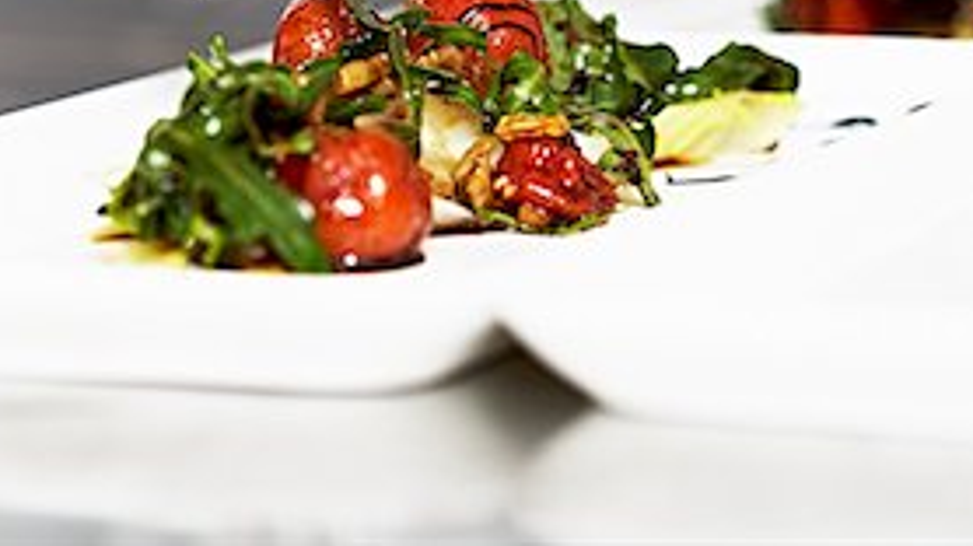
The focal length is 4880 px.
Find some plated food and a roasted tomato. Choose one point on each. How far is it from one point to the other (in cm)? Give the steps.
Plated food: at (432, 127), depth ≈ 101.2 cm
Roasted tomato: at (362, 197), depth ≈ 92.3 cm
Difference in the image plane ≈ 1.8 cm
Depth difference = 101.2 − 92.3 = 8.9 cm
Straight-line distance = √(difference in the image plane² + depth difference²) = √(1.8² + 8.9²) = 9.1 cm
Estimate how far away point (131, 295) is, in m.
0.880
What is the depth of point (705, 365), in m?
0.852
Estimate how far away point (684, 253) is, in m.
0.905
